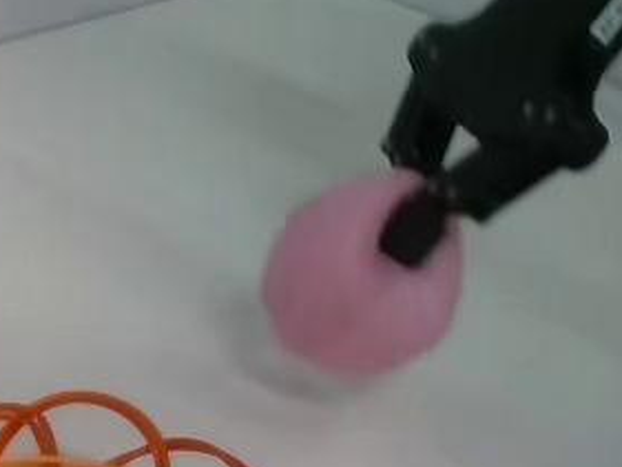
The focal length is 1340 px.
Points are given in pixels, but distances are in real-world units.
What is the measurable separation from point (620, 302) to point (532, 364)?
0.273 feet

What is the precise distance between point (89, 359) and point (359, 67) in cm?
35.0

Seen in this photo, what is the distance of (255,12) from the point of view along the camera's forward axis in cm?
79.5

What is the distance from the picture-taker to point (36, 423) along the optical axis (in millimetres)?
345

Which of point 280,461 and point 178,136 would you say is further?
point 178,136

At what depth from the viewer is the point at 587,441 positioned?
18.50 inches

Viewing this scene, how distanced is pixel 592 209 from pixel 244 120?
0.572 feet

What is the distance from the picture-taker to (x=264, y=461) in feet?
1.38

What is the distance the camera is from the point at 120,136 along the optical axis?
598 mm

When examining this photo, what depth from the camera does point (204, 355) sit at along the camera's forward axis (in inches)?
18.21

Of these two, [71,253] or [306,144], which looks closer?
[71,253]

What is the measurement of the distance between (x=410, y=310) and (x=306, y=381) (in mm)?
62

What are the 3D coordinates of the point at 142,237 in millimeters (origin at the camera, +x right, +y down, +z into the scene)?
(-64, 1, 523)

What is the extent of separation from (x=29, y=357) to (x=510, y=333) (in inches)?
7.36

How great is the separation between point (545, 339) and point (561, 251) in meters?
0.09

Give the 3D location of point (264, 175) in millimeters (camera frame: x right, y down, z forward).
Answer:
(-21, -25, 596)

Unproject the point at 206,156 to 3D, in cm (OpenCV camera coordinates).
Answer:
(-4.6, -3.4, 60.1)

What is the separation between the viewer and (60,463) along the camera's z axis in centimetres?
34.2

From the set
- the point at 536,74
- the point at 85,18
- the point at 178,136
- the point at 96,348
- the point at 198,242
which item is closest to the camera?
the point at 536,74

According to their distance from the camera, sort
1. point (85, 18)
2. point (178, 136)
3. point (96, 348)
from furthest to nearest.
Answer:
point (85, 18) > point (178, 136) > point (96, 348)

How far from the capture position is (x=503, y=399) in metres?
0.48

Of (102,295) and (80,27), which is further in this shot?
(80,27)

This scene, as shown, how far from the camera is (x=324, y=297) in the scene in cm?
41.2
